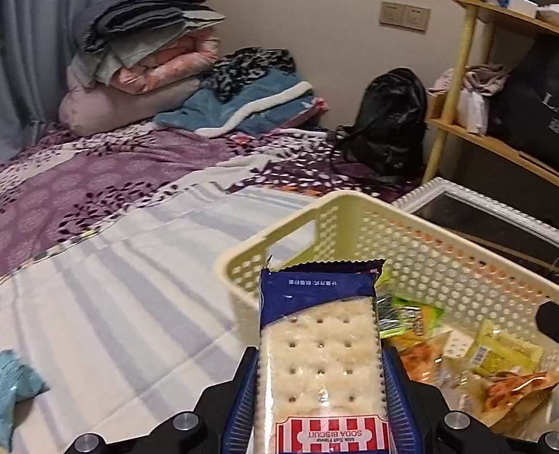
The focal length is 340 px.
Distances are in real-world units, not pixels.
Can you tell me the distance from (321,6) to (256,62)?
33.1 cm

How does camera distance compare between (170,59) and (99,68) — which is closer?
(99,68)

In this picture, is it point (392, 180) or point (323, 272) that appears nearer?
point (323, 272)

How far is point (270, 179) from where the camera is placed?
0.85 m

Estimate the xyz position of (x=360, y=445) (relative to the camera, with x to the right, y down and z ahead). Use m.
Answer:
(0.022, 0.063, 0.082)

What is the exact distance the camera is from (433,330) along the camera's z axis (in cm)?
29.3

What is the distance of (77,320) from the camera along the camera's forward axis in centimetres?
34.5

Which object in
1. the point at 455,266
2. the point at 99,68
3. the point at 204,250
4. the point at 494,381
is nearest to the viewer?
the point at 494,381

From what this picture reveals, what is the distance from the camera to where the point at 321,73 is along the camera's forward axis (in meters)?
1.22

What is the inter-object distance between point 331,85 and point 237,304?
3.805ft

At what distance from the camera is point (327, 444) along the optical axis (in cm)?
8.4

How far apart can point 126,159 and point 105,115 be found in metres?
0.35

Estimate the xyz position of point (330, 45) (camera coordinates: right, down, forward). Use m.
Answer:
(0.168, -0.685, 1.145)

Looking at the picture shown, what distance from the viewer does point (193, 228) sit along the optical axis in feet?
1.74

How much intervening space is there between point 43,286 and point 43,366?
169mm

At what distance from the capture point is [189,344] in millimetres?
313

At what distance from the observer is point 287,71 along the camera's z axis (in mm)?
1271

